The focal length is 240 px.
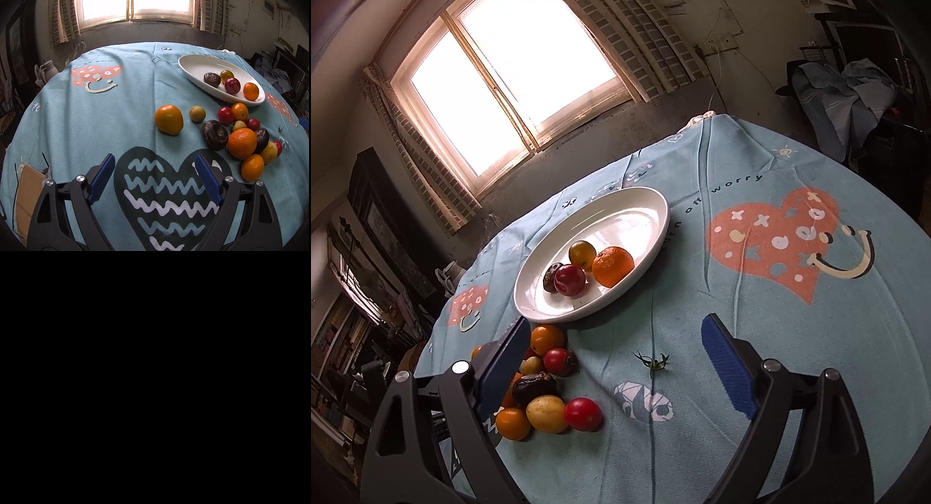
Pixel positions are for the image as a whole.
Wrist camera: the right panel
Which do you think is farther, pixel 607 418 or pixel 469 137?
pixel 469 137

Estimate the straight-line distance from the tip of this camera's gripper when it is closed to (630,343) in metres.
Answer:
0.09

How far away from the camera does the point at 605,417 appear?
159mm

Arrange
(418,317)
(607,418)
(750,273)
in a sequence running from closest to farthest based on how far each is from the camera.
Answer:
(607,418) → (750,273) → (418,317)

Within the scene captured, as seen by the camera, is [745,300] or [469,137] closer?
[745,300]

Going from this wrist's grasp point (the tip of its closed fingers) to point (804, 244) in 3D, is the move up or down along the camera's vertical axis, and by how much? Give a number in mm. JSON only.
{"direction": "up", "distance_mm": 44}

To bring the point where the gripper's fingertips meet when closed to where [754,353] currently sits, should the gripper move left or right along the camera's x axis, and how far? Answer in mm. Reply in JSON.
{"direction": "right", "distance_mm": 52}

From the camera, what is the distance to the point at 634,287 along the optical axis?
0.26 metres

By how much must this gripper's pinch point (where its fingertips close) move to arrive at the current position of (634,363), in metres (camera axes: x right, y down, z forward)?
(0.013, 0.055, 0.054)

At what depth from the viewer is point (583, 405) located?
0.511 feet

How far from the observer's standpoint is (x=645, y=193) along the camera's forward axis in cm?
35.0

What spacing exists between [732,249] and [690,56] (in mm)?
891

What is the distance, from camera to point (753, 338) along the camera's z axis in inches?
5.51

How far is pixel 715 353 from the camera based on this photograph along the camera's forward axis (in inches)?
3.70

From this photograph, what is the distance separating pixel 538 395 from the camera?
0.18m

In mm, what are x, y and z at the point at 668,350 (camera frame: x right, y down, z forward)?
(41, 77, 176)

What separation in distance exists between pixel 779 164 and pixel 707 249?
181 millimetres

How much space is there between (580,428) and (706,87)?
1197 millimetres

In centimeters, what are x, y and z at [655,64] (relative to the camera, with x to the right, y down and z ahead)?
(13.7, -69.8, 67.2)

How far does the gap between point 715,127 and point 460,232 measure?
1.58 m

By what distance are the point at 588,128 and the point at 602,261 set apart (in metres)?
0.97

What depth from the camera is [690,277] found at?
8.60 inches

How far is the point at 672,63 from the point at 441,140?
1353 mm

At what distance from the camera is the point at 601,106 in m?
0.93

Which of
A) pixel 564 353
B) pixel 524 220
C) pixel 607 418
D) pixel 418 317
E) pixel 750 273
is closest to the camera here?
pixel 607 418

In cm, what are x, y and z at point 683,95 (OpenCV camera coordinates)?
(29.4, -70.9, 87.5)

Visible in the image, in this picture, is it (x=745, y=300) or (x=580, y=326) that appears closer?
(x=745, y=300)
